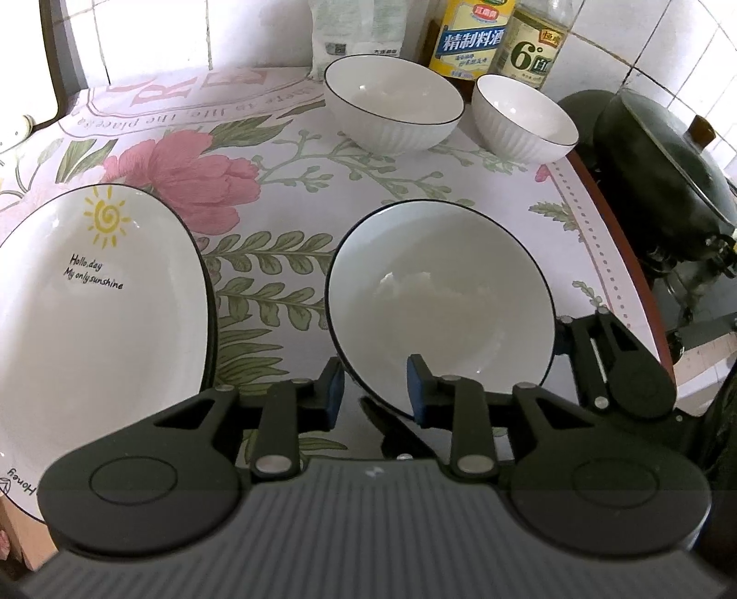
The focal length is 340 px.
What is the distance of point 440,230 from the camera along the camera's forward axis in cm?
18.4

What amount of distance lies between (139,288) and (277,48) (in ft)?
1.090

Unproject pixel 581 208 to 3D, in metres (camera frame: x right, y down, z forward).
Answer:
(0.224, -0.084, 0.317)

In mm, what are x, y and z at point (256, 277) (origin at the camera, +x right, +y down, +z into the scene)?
(-75, -6, 214)

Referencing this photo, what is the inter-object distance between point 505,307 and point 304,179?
17.8 centimetres

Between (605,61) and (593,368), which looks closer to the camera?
(593,368)

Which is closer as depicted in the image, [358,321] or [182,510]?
[182,510]

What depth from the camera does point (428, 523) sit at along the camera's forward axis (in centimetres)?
4.6

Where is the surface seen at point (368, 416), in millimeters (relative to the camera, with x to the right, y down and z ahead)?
(-3, 72, 184)

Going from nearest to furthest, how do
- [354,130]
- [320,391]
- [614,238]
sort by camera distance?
[320,391] → [354,130] → [614,238]

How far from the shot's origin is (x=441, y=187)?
0.283 metres

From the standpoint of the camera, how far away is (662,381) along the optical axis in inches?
4.99

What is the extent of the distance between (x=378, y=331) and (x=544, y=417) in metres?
0.111

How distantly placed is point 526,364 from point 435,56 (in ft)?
1.088

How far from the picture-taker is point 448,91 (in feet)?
0.895

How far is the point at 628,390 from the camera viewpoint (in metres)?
0.131

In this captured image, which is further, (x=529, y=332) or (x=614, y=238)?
(x=614, y=238)

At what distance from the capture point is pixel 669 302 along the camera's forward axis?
0.388 metres

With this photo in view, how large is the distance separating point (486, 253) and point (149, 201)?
199 mm

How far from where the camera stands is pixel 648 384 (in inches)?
5.11

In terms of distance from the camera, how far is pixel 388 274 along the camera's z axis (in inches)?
7.22

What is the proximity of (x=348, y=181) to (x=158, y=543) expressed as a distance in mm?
264

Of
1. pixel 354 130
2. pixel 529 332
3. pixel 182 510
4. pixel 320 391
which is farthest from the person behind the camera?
pixel 354 130
